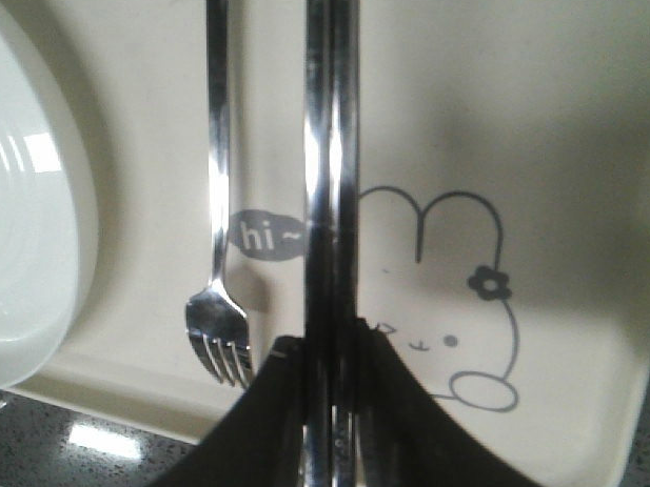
Quick one: depth of the chopsticks at column 332, row 150 in cm?
Answer: approximately 11.0 cm
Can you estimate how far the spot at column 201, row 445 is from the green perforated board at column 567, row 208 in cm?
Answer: can't see any green perforated board
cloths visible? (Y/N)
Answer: N
How far from the fork at column 218, row 203 is the spot at column 543, row 403 in cm?
Answer: approximately 12.0 cm
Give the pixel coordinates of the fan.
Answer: not in frame
